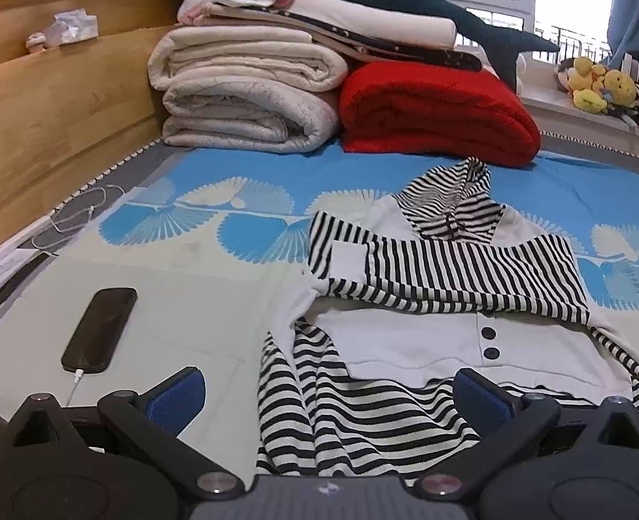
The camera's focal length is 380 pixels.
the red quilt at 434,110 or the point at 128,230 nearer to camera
point at 128,230
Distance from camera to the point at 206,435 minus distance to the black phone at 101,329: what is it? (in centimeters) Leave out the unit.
-11.7
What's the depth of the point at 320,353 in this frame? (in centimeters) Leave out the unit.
44.6
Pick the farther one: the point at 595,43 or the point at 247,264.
point at 595,43
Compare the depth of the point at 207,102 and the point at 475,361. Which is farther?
point at 207,102
